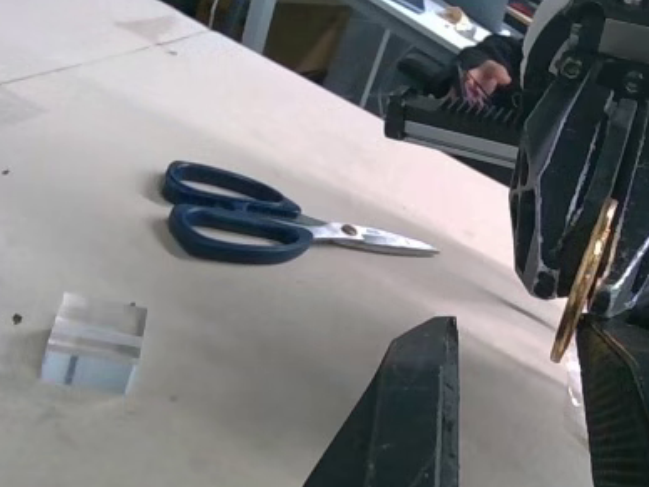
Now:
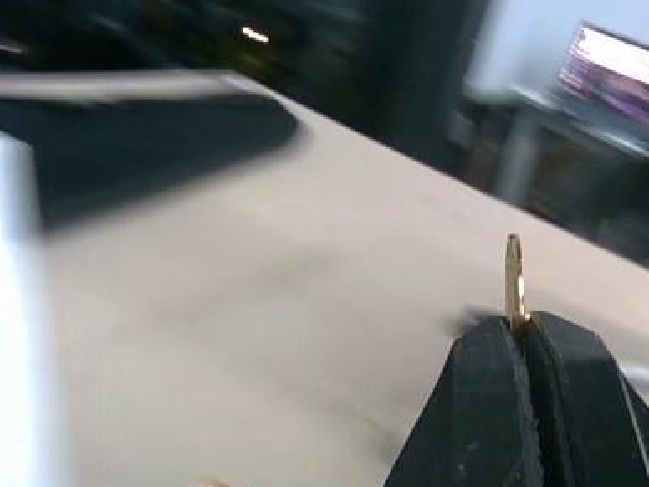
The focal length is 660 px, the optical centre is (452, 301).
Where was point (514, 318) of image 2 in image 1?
on the gripper
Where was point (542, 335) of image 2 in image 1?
on the gripper
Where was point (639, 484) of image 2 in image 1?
on the gripper
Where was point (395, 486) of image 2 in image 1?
on the gripper
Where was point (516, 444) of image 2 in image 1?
on the gripper
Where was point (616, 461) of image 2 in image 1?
on the gripper
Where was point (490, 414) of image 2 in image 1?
on the gripper
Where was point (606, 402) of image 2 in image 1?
on the gripper
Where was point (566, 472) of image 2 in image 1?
on the gripper
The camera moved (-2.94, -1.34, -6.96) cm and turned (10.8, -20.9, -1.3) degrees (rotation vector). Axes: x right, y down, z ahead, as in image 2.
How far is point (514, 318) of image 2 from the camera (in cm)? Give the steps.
Match in image 1: it moves with the camera, so can't triangulate
Depth by eye ≈ 9.6 cm
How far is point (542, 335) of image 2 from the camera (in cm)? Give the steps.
Match in image 1: it moves with the camera, so can't triangulate
Depth by eye ≈ 8.4 cm
